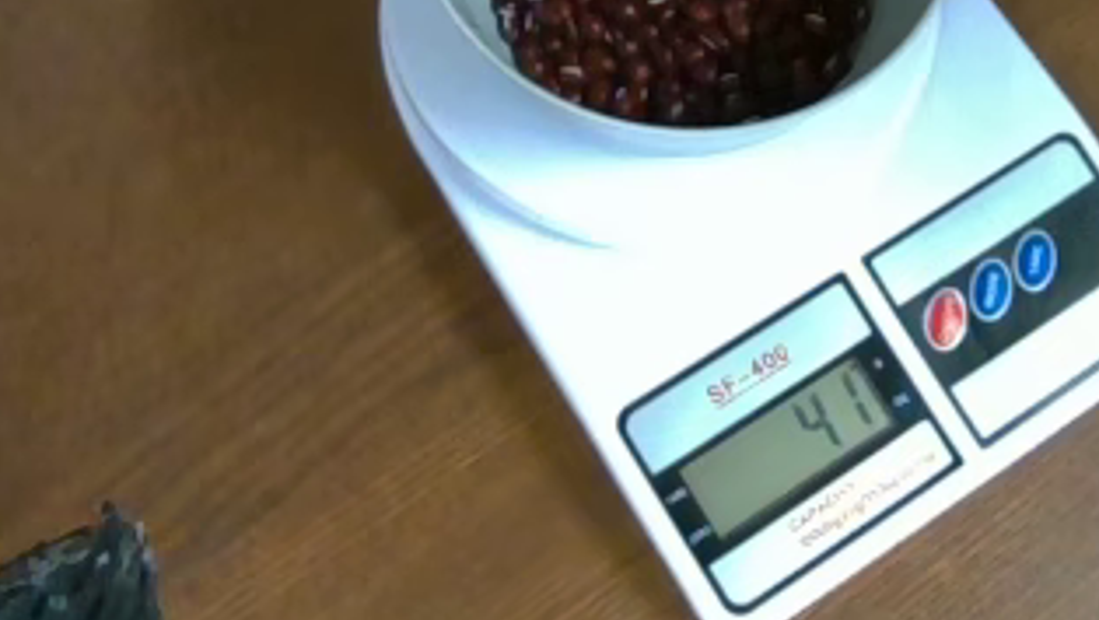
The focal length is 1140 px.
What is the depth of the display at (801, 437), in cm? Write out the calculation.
Real size ≈ 5.0 cm
Opposite edges: (702, 503), (874, 390)
Size in pixels = √((874 - 702)² + (503 - 390)²) = 206 px
Distance from the camera = focal length · real size / size in pixels = 1140 · 5.0 / 206 = 27.7 cm
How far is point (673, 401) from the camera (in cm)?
27.5
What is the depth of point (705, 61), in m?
0.272
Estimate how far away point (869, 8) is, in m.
0.277
